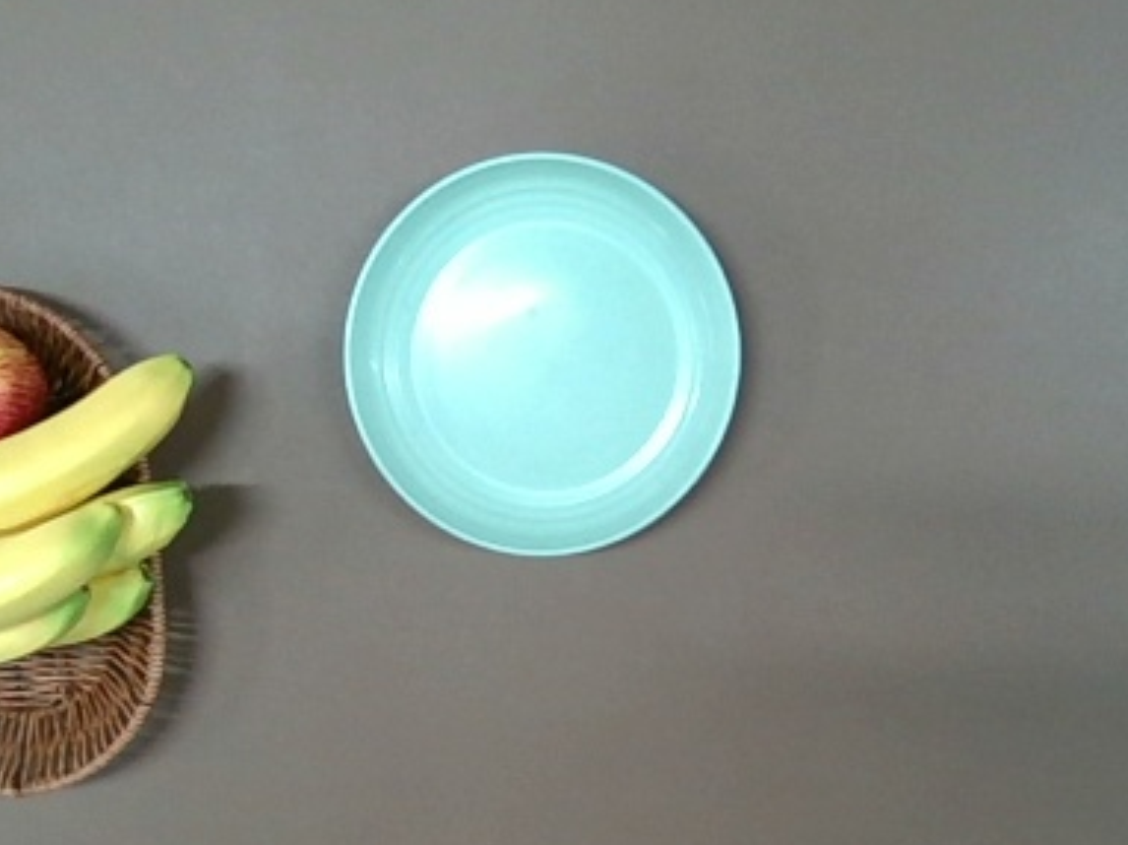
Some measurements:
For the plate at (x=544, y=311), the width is 198mm.
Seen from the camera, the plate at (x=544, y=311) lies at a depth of 586mm.
